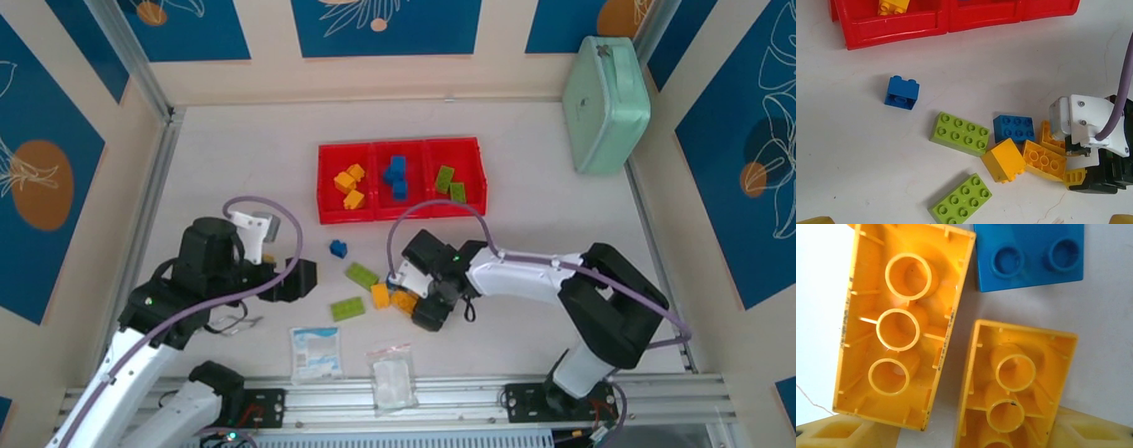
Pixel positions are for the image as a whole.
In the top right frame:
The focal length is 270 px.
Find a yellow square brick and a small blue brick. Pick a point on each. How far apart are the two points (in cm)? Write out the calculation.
Yellow square brick: at (1002, 160), depth ≈ 30.2 cm
Small blue brick: at (901, 93), depth ≈ 27.9 cm
Gap across the image ≈ 13.0 cm
Depth gap = 30.2 - 27.9 = 2.3 cm
Distance = √(gap across the image² + depth gap²) = √(13.0² + 2.3²) = 13.2 cm
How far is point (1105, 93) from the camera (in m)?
0.453
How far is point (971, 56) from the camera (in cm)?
36.7
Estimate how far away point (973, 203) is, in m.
0.286
